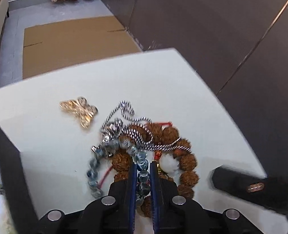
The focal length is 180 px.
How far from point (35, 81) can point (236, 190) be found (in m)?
0.234

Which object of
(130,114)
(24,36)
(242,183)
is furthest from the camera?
(24,36)

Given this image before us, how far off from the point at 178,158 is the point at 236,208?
0.101m

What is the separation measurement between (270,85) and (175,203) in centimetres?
56.0

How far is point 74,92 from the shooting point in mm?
194

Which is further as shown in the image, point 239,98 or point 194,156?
point 239,98

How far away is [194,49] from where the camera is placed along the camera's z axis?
2.240 feet

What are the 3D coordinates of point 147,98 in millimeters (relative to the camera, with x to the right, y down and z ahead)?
(5, -23, 217)

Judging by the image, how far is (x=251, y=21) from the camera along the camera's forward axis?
1.403 feet

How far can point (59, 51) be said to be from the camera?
2.765ft

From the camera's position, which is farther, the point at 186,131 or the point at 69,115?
the point at 186,131

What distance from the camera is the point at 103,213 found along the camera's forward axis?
2.71 inches

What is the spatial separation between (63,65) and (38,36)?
36.5cm

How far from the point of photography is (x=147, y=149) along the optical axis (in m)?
0.168

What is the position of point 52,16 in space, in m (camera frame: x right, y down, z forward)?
(-0.688, -0.775, 1.034)

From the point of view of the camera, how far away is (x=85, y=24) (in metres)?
1.039

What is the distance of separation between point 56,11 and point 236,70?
1.335 m

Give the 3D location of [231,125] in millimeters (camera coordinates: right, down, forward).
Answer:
(127, 12, 230)

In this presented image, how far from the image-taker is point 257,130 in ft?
1.739

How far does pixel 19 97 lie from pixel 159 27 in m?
0.819

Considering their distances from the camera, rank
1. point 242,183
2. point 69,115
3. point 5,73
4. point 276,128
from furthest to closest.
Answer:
point 5,73 → point 276,128 → point 69,115 → point 242,183

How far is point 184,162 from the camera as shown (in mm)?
169

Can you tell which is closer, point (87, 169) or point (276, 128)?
point (87, 169)
